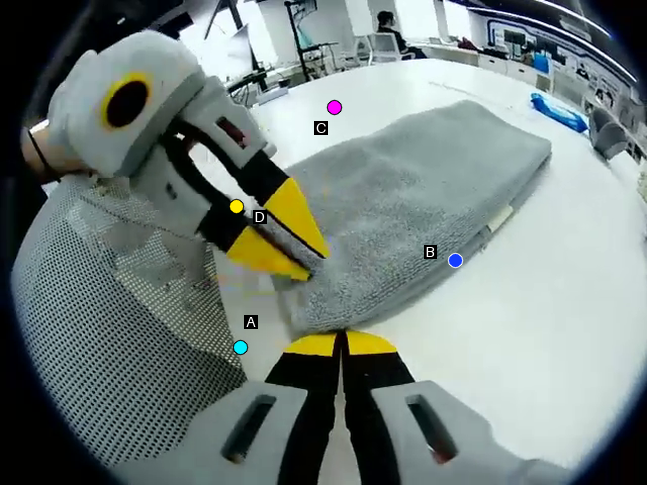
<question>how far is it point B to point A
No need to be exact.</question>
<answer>16 cm</answer>
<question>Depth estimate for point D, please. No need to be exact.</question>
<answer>11 cm</answer>
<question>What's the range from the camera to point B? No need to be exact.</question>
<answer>13 cm</answer>
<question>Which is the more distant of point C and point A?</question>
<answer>point C</answer>
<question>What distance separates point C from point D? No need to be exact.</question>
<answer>36 cm</answer>
